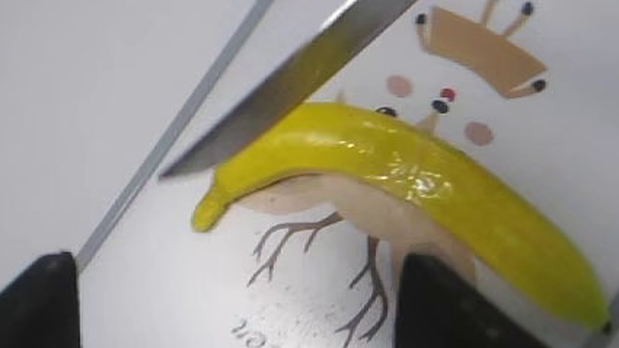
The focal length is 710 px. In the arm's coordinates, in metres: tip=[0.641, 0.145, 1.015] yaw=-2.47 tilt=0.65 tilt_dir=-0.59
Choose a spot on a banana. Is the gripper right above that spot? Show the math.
Banana: at (366, 146)
Spot straight below the gripper: (337, 311)
Offset right in the picture ≈ 0.018 m
Offset up in the picture ≈ 0.073 m
Picture right, in the arm's axes = (cos(yaw), sin(yaw)) = (cos(-2.47), sin(-2.47)) = (-0.783, -0.622)
Picture up, in the arm's axes = (-sin(yaw), cos(yaw)) = (0.622, -0.783)
Move = offset right × picture right + offset up × picture up = 0.018 × (-0.783, -0.622) + 0.073 × (0.622, -0.783) = (0.031, -0.068) m
Goal = tip + move = (0.641, 0.145) + (0.031, -0.068) = (0.672, 0.077) m
Length of the move = √(0.031² + (-0.068)²) = 0.075 m
Lined up (within 0.02 m)? 0.075 ≥ 0.02, so no
